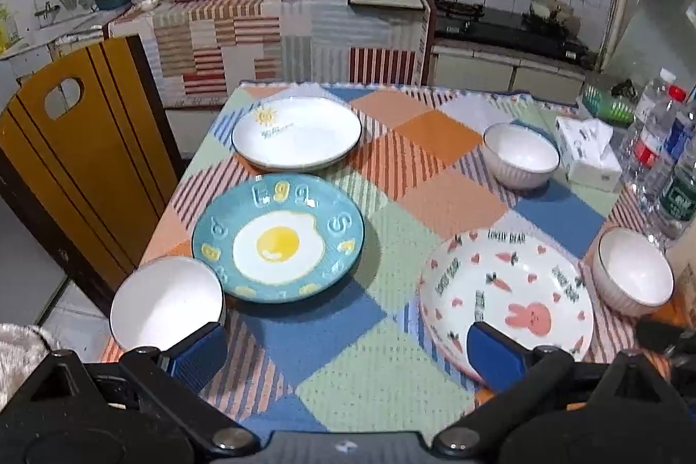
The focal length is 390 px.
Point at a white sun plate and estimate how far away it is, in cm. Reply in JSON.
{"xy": [296, 133], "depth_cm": 60.8}
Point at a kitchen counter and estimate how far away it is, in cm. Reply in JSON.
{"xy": [287, 18], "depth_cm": 124.4}
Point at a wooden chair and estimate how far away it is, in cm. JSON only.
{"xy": [74, 164], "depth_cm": 51.7}
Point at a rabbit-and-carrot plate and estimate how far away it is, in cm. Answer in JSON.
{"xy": [506, 299], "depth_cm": 39.7}
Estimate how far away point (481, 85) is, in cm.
138.0
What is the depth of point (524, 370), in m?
0.093
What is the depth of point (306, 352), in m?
0.364
